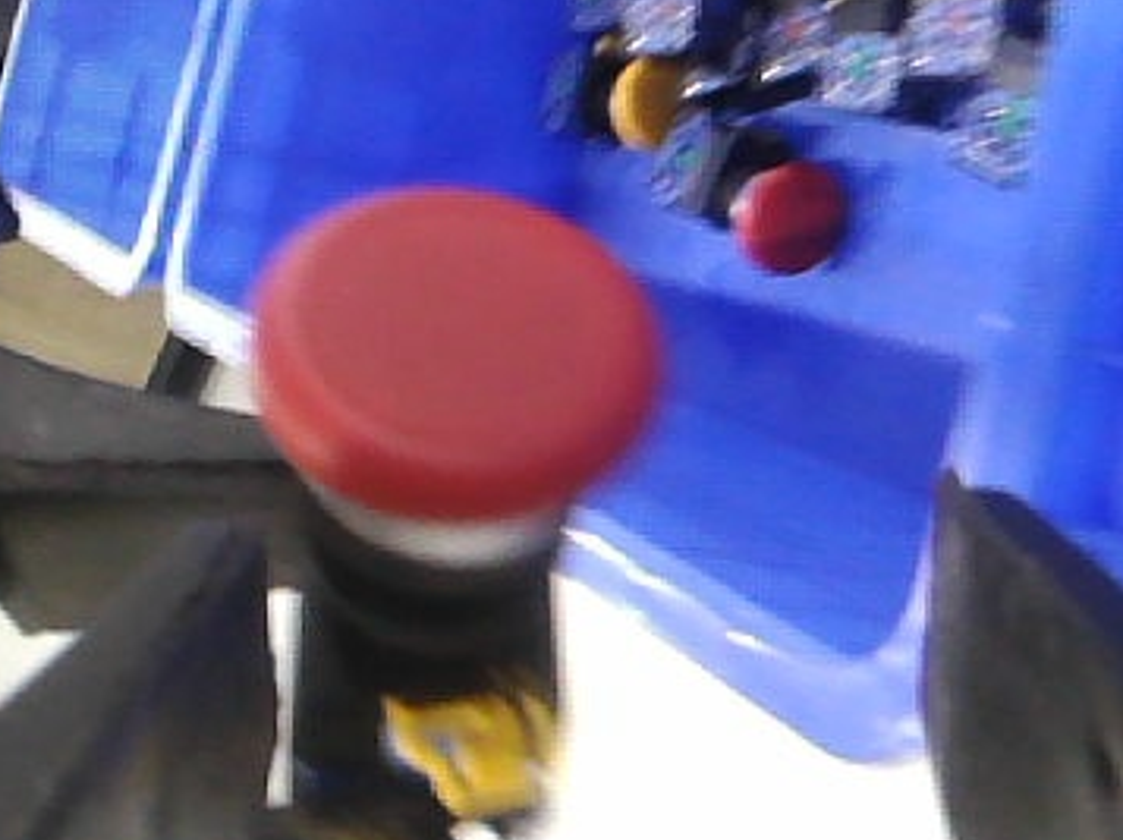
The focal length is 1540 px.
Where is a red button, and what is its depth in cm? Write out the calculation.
Location: (454, 344)
Edge pixels: (259, 353), (659, 353)
Apparent span = 659 - 259 = 400 px
Physical span ~ 3.6 cm
Depth = focal length * physical span / apparent span = 1540 * 3.6 / 400 = 13.9 cm
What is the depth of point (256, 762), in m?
0.109
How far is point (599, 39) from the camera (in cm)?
62.2
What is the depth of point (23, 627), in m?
0.209
